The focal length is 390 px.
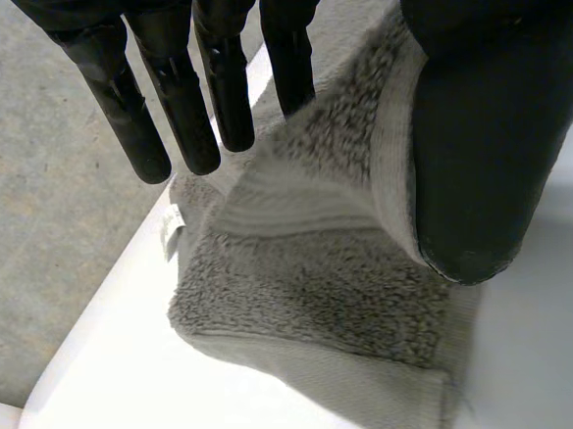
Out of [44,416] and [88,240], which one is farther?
[88,240]

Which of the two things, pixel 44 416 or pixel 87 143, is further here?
pixel 87 143

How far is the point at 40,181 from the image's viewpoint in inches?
21.19

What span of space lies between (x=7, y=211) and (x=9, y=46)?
0.712ft

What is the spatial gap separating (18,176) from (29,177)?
0.01 meters

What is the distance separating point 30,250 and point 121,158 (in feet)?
0.59

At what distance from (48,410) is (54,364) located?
0.410ft

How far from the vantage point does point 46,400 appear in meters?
0.46

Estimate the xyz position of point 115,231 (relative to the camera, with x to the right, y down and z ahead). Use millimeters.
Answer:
(-263, 26, 590)

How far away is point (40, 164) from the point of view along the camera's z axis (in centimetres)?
53.6

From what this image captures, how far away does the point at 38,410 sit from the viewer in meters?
0.46

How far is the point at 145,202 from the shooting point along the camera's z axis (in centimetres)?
60.4

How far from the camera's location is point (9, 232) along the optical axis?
1.734 ft

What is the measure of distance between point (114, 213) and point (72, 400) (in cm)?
28.5

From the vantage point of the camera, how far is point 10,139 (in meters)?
0.52

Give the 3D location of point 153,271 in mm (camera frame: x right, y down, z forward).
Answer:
(-137, 60, 397)

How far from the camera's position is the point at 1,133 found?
0.51m

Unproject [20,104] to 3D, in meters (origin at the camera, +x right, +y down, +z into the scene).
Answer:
(-0.358, -0.148, 0.517)

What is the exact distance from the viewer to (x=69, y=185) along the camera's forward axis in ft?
1.82

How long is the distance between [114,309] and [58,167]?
9.57 inches

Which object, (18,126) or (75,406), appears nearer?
(75,406)
